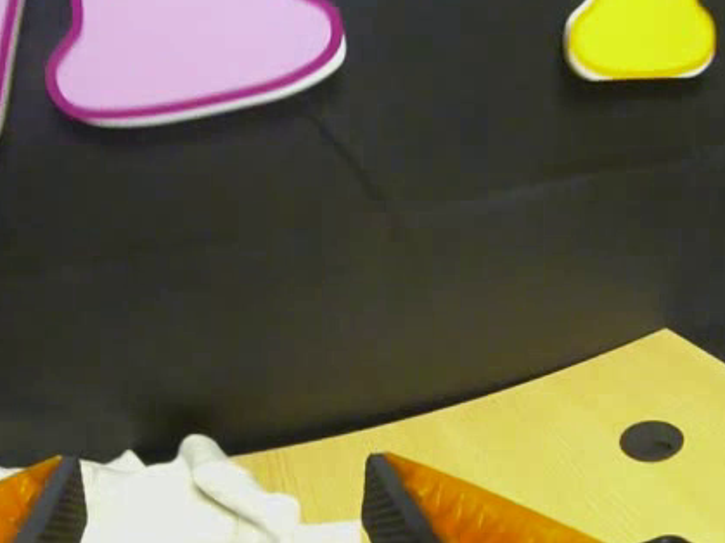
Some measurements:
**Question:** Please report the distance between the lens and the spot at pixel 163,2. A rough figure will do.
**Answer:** about 0.22 m

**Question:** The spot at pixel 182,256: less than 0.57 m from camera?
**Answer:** yes

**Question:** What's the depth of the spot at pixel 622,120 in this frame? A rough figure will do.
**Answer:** about 0.36 m

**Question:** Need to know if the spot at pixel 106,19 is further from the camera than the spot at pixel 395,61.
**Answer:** no

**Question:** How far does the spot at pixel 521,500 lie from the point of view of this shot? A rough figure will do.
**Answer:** about 0.37 m

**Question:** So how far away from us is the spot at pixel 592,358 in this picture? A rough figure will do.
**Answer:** about 0.52 m

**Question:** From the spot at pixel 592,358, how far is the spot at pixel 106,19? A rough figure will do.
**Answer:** about 0.52 m

